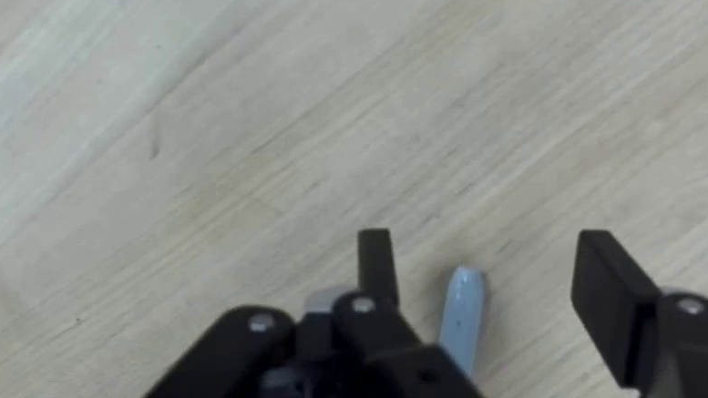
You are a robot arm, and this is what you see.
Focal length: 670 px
### Please tell me the depth of the surface at (76, 173) as seen from the camera. [cm]
21 centimeters

### What's the 3D distance the surface at (76, 66) to the surface at (46, 252)? [cm]
6 centimeters

### From this vantage point, how far off is the surface at (395, 157)? [cm]
20 centimeters

### Could you estimate how far the surface at (76, 66) is from the camera? [cm]
20 centimeters

### How much distance separates the camera from the surface at (46, 252)? [cm]
22 centimeters

### Find the distance between the surface at (200, 234) and the camera. [cm]
21 centimeters

### Work out how far the surface at (137, 368) is from the camera's viewpoint. [cm]
22 centimeters

